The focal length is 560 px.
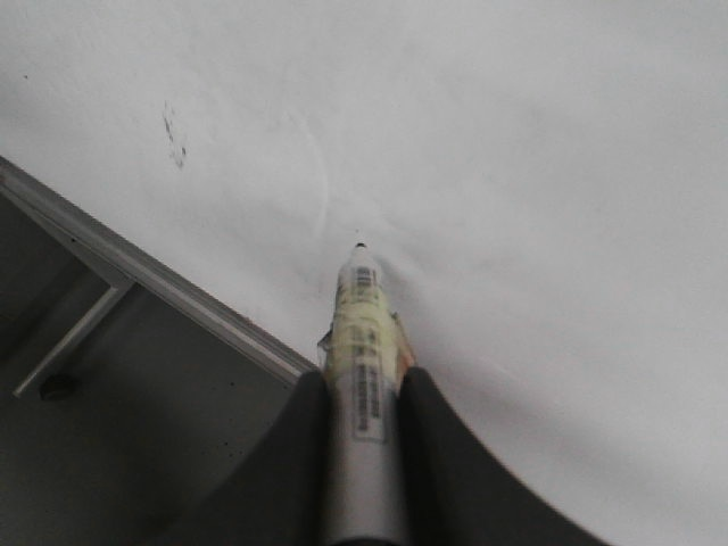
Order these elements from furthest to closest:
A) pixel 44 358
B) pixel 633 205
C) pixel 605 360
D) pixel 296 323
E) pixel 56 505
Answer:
pixel 44 358 → pixel 56 505 → pixel 296 323 → pixel 605 360 → pixel 633 205

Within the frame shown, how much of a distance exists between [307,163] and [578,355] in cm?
13.0

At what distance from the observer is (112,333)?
1285 mm

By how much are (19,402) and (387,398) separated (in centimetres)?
139.6

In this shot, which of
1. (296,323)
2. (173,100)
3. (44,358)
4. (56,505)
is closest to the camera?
(173,100)

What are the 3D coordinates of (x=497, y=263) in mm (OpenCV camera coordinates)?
(47, 1, 204)

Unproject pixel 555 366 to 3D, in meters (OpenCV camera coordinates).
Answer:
(0.070, 0.040, 0.210)

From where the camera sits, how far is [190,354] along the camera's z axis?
4.077 ft

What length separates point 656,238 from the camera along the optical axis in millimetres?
171

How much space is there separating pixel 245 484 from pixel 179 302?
0.260 m

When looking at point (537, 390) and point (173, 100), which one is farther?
point (173, 100)

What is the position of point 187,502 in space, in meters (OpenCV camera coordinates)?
(-0.360, 0.479, 1.116)

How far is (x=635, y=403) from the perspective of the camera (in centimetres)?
19.8

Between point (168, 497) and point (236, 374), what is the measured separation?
26.8 cm

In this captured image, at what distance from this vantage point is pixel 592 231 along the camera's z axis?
0.181m

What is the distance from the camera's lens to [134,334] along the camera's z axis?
127.5 cm

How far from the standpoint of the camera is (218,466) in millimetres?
1139

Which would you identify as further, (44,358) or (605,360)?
(44,358)

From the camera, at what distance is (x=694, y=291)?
17.1 cm

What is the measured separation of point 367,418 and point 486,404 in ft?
0.486

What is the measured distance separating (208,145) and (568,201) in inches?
6.45

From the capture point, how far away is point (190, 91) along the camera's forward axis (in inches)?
9.92

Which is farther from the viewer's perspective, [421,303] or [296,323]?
[296,323]
